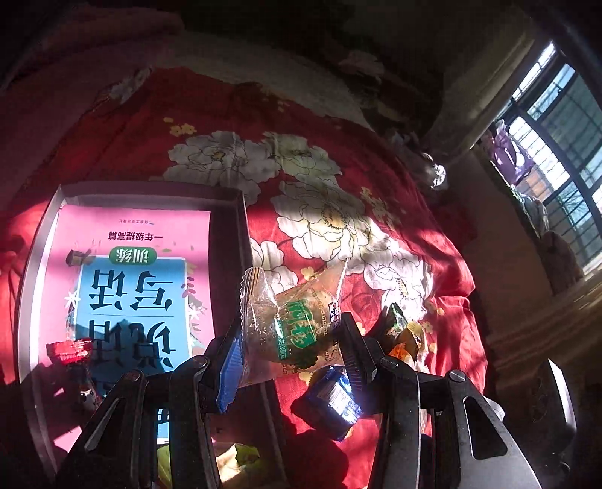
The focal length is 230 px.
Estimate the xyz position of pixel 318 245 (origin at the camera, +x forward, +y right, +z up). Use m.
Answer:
(0.281, 0.026, 0.014)

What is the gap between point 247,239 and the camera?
0.217 metres

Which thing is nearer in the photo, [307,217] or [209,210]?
[209,210]

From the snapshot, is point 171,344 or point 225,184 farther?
point 225,184

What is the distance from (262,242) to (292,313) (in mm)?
166

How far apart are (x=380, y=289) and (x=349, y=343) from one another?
7.91 inches

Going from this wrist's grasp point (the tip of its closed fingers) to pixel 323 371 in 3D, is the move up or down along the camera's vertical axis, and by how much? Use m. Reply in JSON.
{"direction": "down", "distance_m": 0.076}

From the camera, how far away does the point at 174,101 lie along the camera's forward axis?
313 mm

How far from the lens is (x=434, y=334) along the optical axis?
0.983 feet

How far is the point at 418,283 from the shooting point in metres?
0.314

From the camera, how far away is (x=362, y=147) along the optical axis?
1.714 feet

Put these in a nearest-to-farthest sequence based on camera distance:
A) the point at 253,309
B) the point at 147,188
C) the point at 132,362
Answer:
the point at 253,309 < the point at 132,362 < the point at 147,188

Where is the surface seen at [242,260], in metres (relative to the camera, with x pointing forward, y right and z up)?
(0.225, -0.053, -0.003)

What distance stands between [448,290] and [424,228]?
0.136 m

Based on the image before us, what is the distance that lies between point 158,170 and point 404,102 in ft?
5.669

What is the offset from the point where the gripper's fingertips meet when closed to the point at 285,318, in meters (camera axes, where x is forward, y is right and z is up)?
(-0.032, -0.004, 0.009)

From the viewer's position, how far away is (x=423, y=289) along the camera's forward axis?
31.8 centimetres

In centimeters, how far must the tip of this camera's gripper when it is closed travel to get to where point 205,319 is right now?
10.0

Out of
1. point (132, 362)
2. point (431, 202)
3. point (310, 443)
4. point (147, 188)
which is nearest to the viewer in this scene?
point (132, 362)

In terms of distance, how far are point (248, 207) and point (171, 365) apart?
19.5 cm

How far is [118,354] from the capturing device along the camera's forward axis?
0.138 meters

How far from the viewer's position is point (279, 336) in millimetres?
95

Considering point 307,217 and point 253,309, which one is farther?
point 307,217

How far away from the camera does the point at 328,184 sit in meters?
0.353

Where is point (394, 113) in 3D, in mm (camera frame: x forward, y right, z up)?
(1303, 690, 1020)

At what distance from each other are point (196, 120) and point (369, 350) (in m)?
0.406

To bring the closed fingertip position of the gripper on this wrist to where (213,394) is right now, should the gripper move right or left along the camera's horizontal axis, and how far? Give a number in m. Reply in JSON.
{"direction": "left", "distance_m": 0.027}
